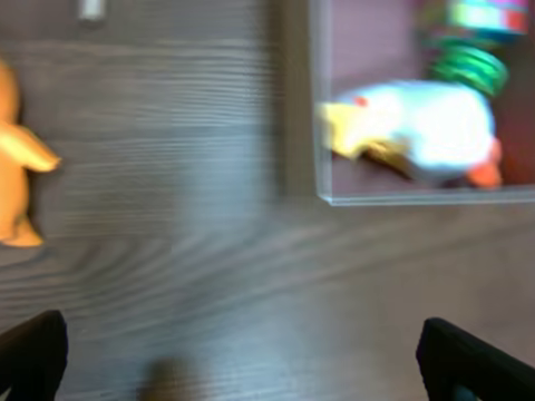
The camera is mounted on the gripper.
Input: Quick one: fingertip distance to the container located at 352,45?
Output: approx. 311 millimeters
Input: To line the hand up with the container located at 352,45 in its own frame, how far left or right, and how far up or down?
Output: 100 millimeters to the right, 56 millimeters up
